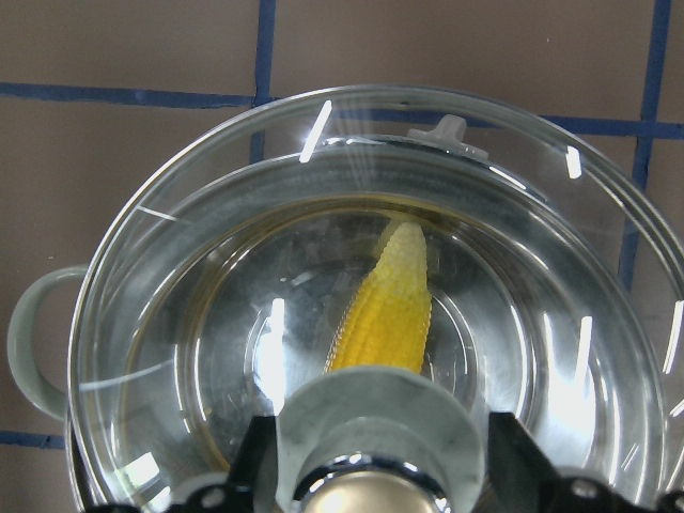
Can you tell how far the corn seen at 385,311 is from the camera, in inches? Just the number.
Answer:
9.4
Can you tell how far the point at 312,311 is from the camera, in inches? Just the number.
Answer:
11.4
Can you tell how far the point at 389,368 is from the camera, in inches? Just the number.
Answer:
6.7
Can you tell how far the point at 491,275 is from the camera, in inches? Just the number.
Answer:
10.6
